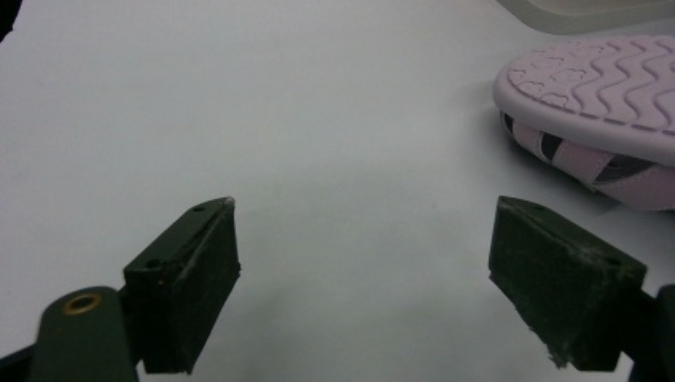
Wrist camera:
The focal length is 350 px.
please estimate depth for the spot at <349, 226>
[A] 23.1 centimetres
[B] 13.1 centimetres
B

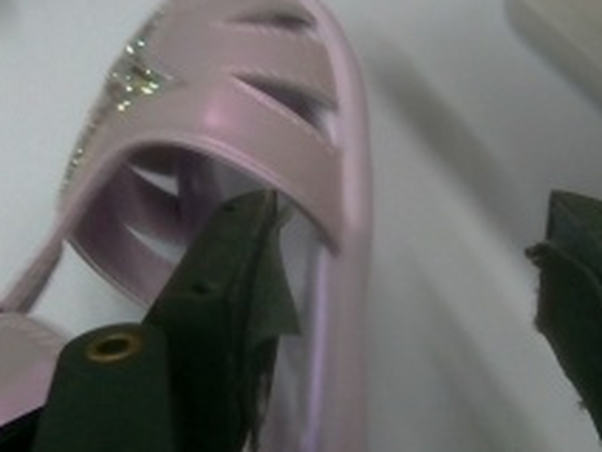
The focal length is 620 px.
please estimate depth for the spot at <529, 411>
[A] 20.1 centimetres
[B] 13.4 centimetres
B

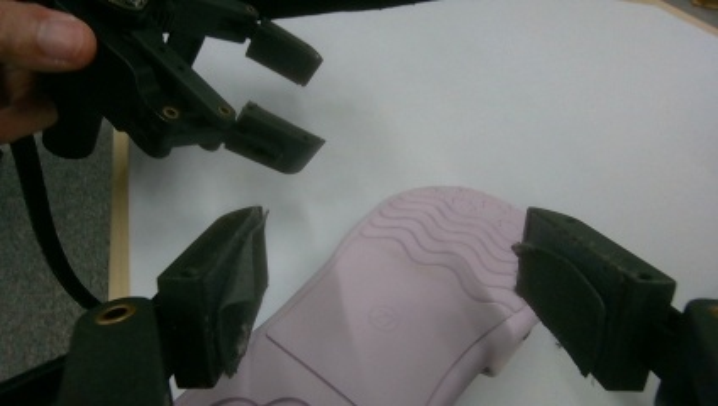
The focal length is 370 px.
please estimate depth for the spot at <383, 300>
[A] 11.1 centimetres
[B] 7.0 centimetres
A

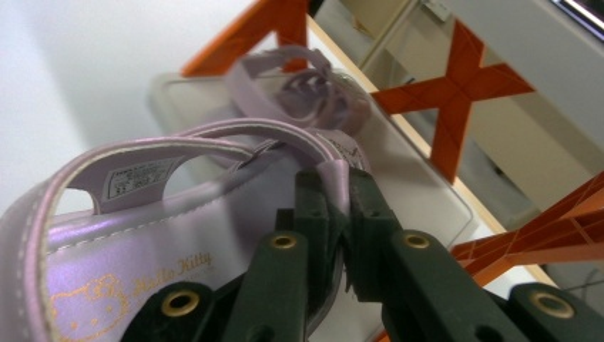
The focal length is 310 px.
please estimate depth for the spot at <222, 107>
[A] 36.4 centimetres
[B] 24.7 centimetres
B

